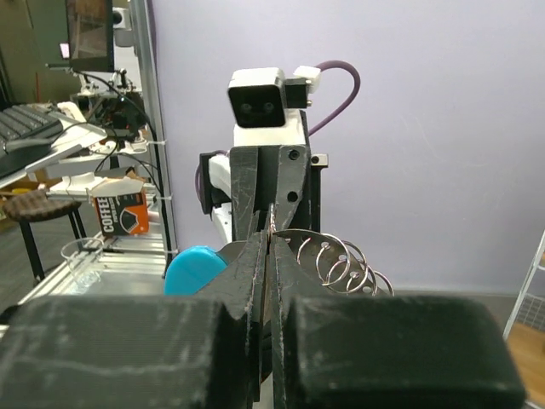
Input: Camera-to-pixel column 261, row 217 range, in cm? Roughly is fine. Number only.
Output: 25
Input: What's the camera's distance to pixel column 140, row 168, in cm? Roughly is fine. Number only.
Output: 75
Input: distance camera pixel column 47, row 143
I need it in cm. Roughly is fine. Number only.
Output: 50
